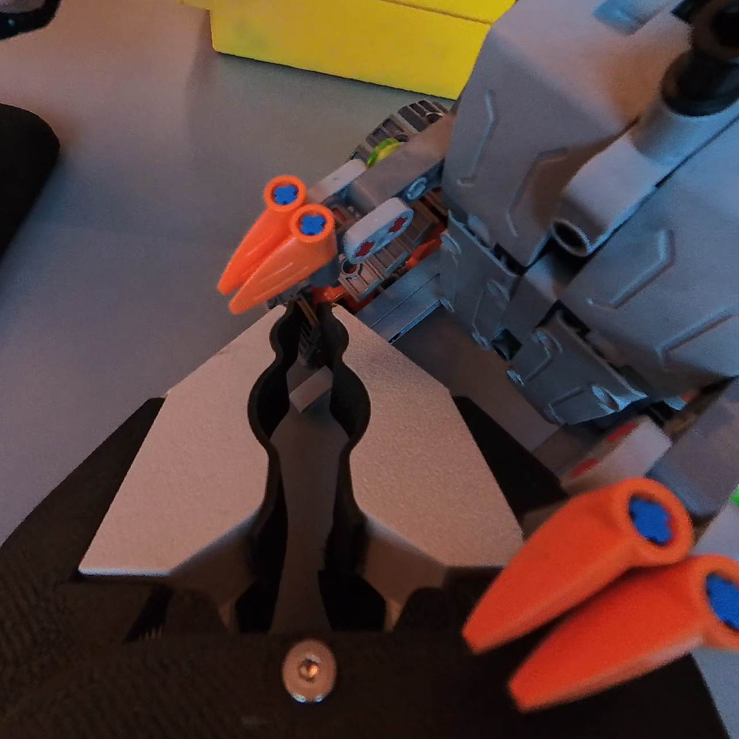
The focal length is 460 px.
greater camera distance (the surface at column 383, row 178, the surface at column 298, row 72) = surface at column 298, row 72
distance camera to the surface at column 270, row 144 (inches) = 9.8
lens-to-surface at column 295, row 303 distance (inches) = 5.1
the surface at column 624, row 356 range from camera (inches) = 3.3
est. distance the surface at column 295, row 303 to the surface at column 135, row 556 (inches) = 3.2
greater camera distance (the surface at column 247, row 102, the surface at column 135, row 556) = surface at column 247, row 102
